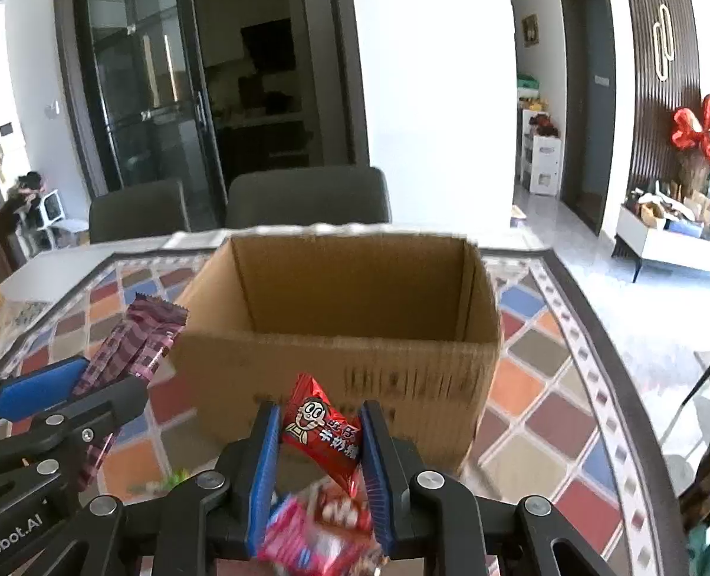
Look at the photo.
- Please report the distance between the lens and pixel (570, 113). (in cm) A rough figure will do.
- 262 cm
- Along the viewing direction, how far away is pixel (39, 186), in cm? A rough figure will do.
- 149 cm
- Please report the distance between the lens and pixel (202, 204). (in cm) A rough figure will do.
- 172 cm
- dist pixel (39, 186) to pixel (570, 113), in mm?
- 4105 mm
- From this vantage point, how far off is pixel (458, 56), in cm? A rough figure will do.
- 113 cm
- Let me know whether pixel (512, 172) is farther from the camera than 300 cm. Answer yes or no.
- No
